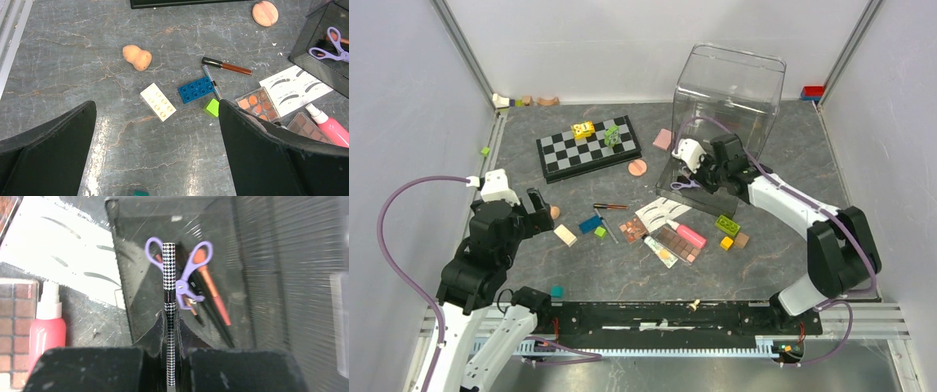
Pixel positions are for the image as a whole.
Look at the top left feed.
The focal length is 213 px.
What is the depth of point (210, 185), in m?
0.368
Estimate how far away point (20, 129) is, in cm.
34.9
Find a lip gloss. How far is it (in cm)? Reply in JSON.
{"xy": [227, 66], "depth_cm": 41.4}
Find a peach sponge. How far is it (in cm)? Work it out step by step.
Position in the image: (137, 57)
Edges: (126, 45), (148, 65)
Size in pixels = √((148 - 126)² + (65 - 45)²) = 30 px
Actual size ≈ 5.5 cm
Distance = focal length · actual size / size in pixels = 213 · 5.5 / 30 = 39.0 cm
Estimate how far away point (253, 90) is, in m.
0.422
